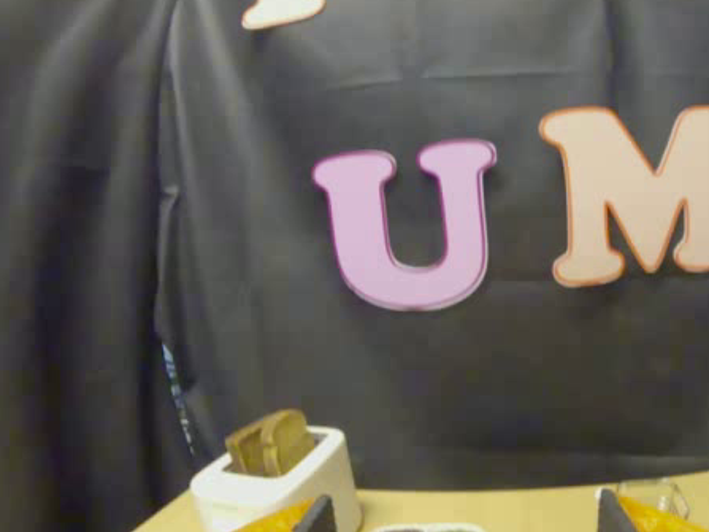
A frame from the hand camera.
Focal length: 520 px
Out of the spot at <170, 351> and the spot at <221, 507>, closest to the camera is the spot at <221, 507>.
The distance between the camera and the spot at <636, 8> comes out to seventy centimetres.
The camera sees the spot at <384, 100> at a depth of eighty-one centimetres.
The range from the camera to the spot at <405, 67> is eighty centimetres.
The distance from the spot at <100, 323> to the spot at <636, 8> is one hundred seven centimetres.
